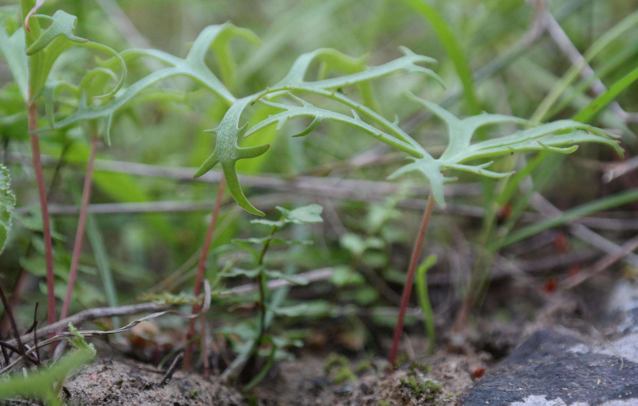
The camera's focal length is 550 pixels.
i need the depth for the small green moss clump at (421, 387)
Approx. 10.2 cm.
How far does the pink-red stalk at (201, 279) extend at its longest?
Approx. 4.1 cm.
